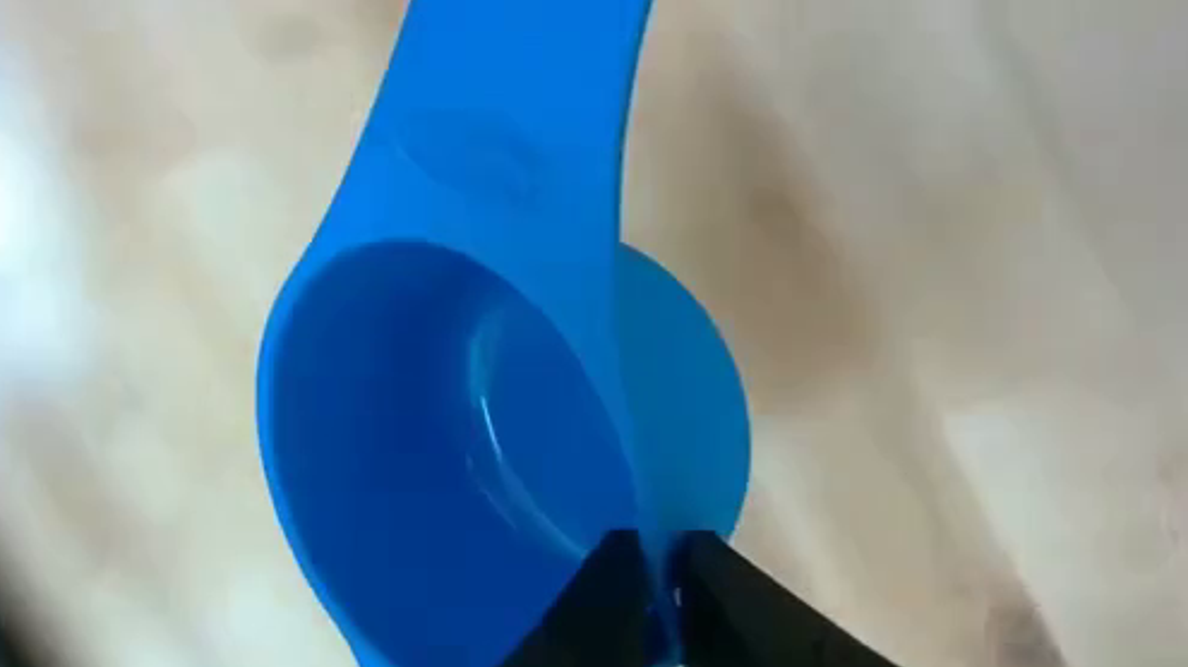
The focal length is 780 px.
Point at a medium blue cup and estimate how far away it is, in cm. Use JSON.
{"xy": [502, 401], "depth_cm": 14.3}
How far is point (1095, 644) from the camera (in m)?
0.187
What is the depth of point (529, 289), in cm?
9.5
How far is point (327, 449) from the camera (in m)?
0.133
